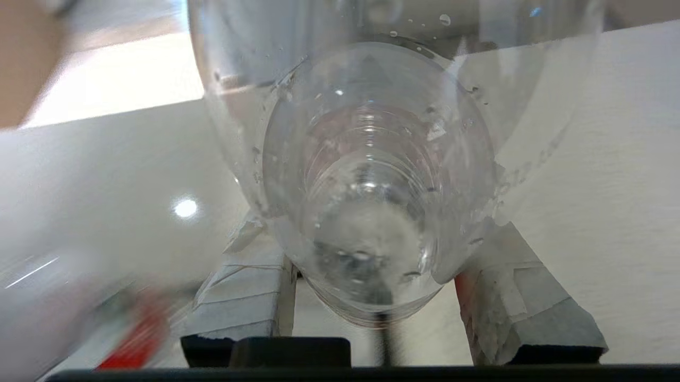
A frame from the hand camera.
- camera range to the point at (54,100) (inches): 73.5
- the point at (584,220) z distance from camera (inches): 10.0
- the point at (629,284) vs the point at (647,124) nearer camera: point at (629,284)
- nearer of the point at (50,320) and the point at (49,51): point at (50,320)
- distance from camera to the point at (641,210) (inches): 10.0
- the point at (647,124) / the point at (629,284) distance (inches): 6.3
